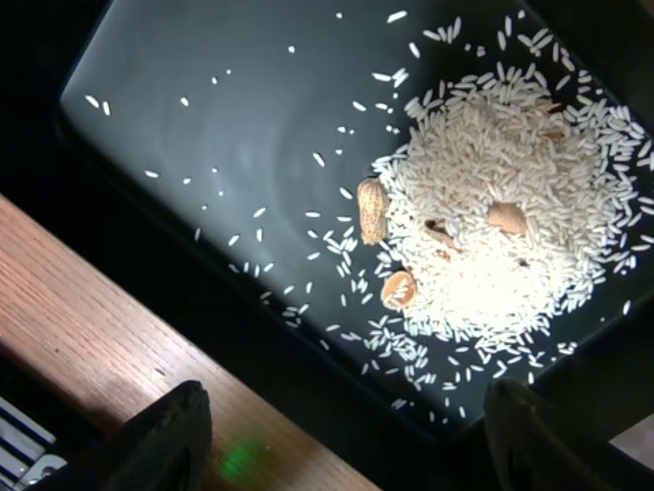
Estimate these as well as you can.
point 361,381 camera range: 22.1cm
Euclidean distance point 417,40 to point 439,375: 15.0cm
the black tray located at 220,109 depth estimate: 18.5cm
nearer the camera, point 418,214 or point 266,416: point 418,214
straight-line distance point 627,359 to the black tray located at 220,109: 20.2cm
